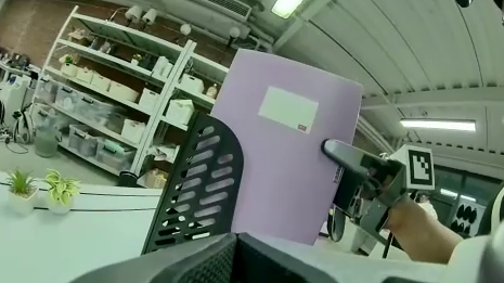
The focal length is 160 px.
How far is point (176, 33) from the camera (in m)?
2.31
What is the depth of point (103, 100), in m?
1.80
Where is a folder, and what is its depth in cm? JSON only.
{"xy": [289, 165], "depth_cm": 23.9}
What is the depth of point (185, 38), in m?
2.33
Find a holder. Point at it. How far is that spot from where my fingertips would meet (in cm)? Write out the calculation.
Where the fingertips would meet: at (245, 230), depth ~ 11.0 cm
Holder: at (199, 185), depth ~ 25.4 cm
Forward = object depth - fingertip depth = 25.4 - 11.0 = 14.4 cm
Right of the fingertips ~ -6.2 cm
Down from the fingertips ~ -0.4 cm
Straight-line distance = sqrt(forward**2 + right**2 + down**2) = sqrt(14.4**2 + (-6.2)**2 + (-0.4)**2) = 15.7 cm
